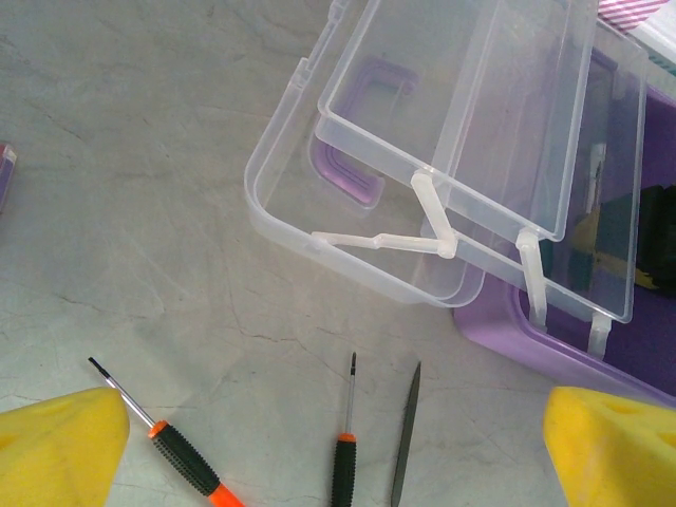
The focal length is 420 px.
* **farthest of the spot at pixel [101, 35] and the spot at pixel [148, 395]:** spot at pixel [101, 35]
* **farthest of the spot at pixel [539, 232] and the spot at pixel [163, 152]:** spot at pixel [163, 152]
* **farthest of the spot at pixel [362, 393] and the spot at pixel [499, 243]:** spot at pixel [362, 393]
* **the spot at pixel [410, 397] distance to camera (centimetres):** 27.8
